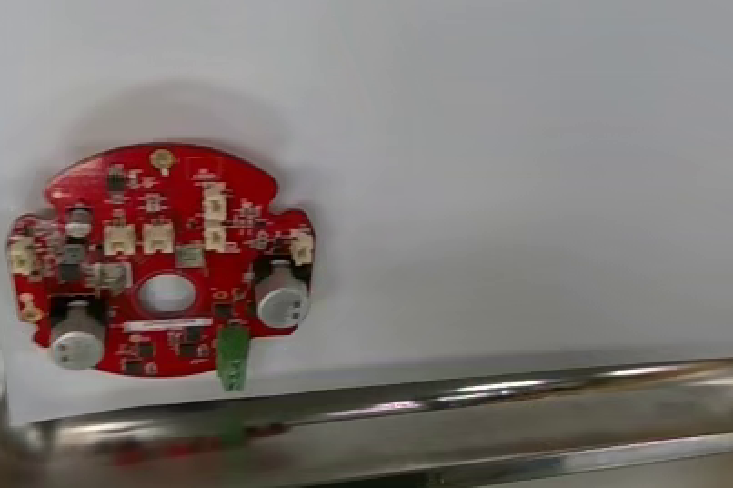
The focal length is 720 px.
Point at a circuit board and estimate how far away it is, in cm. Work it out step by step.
Position in the image: (139, 259)
Edges: (7, 240), (309, 279)
Apparent span = √((309 − 7)² + (279 − 240)²) = 305 px
True span ≈ 8.9 cm
Depth = focal length × true span / apparent span = 720 × 8.9 / 305 = 21.0 cm
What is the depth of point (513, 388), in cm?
26.7
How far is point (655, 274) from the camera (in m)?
0.26
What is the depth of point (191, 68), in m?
0.20
